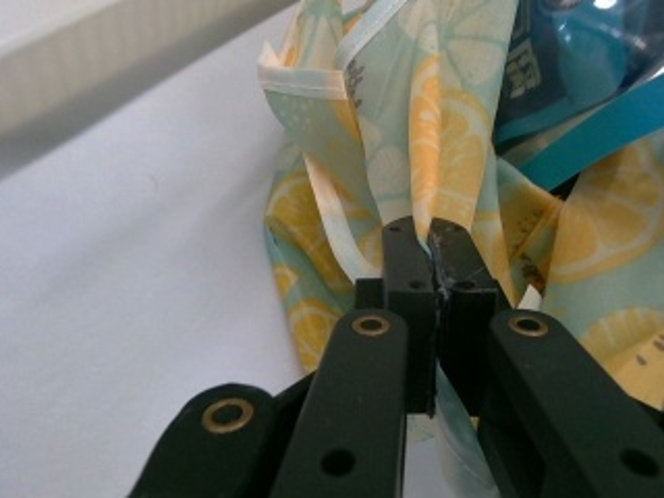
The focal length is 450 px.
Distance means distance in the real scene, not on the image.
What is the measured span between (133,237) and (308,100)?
0.270 ft

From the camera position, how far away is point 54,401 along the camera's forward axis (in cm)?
14.0

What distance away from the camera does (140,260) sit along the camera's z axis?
162 mm

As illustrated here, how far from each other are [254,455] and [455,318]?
44mm

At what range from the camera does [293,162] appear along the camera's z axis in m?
0.188

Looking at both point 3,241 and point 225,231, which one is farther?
point 225,231

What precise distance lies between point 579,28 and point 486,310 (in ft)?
0.242

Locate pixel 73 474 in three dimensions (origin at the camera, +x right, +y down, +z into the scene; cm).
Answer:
(-7.3, 6.4, 13.6)

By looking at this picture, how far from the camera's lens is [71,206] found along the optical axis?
6.29 inches

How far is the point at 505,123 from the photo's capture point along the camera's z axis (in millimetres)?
114

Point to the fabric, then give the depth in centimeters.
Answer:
(430, 169), 10.7 centimeters

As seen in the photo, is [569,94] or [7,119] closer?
[569,94]

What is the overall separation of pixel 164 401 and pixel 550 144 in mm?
139

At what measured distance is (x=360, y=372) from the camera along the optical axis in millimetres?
64

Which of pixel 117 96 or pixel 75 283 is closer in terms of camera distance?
pixel 75 283

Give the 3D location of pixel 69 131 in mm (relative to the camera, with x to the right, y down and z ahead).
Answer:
(-92, -41, 168)

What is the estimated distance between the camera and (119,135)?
174 millimetres

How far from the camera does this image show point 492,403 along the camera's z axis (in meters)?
0.074
